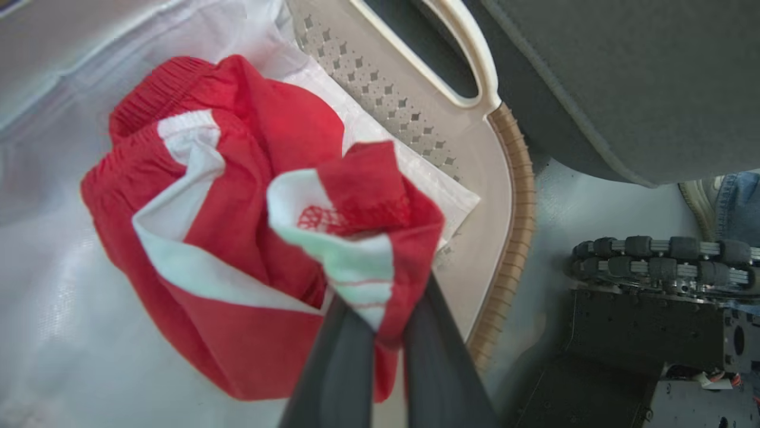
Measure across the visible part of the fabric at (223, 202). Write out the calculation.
Actual size: about 13.2 cm
Edge pixels: (165, 336), (276, 82)
Apparent size = sqrt((276 - 165)^2 + (336 - 82)^2) = 277 px
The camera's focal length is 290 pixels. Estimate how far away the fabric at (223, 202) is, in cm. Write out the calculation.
Distance = focal length * actual size / apparent size = 290 * 13.2 / 277 = 13.8 cm
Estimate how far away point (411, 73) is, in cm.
17.2
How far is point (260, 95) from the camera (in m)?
0.14
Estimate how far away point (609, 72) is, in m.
0.20
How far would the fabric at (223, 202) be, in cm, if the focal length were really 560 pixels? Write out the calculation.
Distance = focal length * actual size / apparent size = 560 * 13.2 / 277 = 26.7 cm
